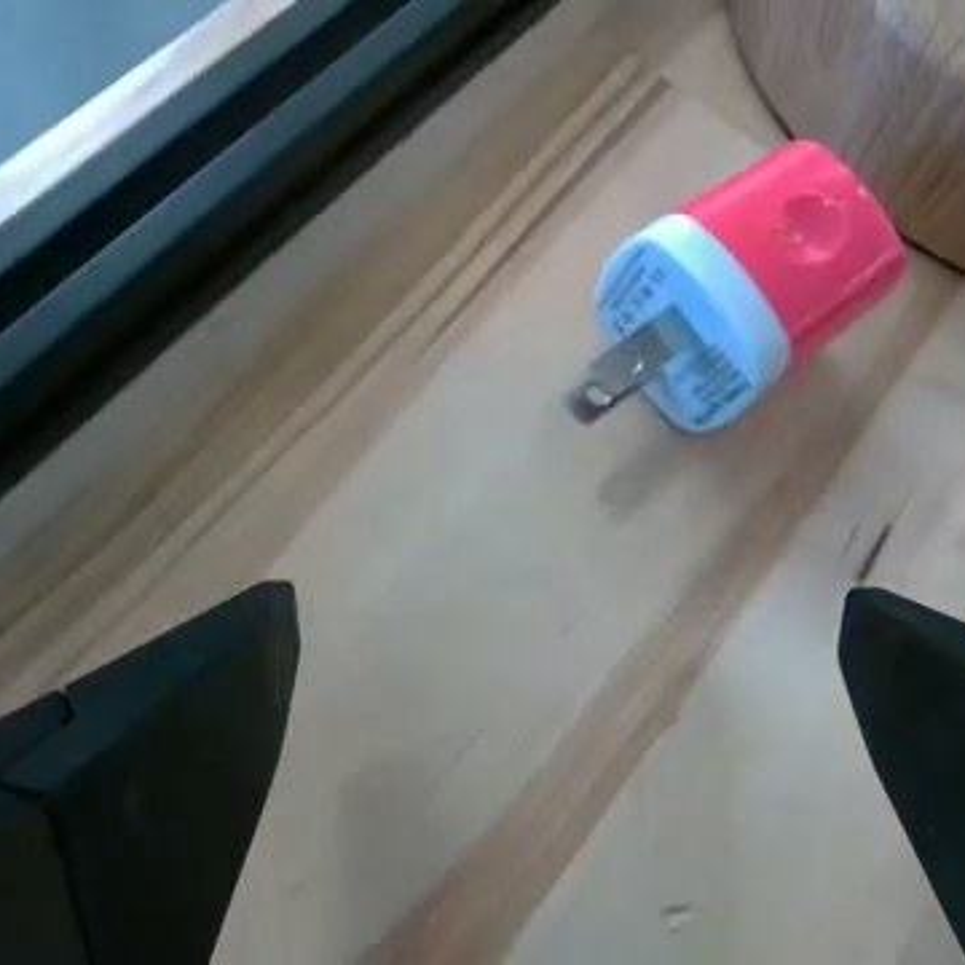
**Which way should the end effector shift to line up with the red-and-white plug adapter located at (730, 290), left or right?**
My answer: right.

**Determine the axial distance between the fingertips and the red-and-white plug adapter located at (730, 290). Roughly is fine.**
About 1 inch, forward only.

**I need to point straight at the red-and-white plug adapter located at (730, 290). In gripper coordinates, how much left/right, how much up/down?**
Move 22 mm to the right and 41 mm up.

